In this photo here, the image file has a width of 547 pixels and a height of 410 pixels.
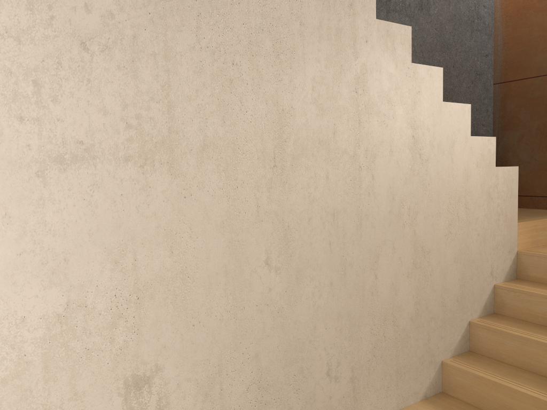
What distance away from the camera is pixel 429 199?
254 centimetres

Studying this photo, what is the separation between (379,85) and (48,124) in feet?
4.88

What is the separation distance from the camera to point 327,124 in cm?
213

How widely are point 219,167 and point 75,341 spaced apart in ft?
2.61

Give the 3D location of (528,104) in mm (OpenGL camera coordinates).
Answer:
(2106, 831, -3912)

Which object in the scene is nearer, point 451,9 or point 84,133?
point 84,133

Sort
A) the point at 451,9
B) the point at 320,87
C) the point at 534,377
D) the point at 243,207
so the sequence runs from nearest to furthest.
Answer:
the point at 243,207 → the point at 320,87 → the point at 534,377 → the point at 451,9

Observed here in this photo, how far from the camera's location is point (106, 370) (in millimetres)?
1641

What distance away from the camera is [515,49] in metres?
3.97

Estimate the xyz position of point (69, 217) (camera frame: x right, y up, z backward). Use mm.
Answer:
(-668, -41, -1550)

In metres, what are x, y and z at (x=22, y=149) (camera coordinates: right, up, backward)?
(-0.78, 0.17, -1.47)

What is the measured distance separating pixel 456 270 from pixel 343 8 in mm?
1561

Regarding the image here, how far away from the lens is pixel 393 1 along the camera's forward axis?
11.3 feet

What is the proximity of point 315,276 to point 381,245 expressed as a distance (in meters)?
0.43

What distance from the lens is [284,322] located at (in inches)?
80.7

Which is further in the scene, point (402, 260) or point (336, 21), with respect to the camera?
point (402, 260)

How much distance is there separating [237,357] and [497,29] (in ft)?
12.1

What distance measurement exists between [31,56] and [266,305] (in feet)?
4.12

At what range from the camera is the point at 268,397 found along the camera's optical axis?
79.7 inches

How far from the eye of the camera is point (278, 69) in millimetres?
1968

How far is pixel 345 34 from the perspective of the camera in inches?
85.0

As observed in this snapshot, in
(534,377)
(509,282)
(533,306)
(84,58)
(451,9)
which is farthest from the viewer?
(451,9)

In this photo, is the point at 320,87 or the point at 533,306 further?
the point at 533,306
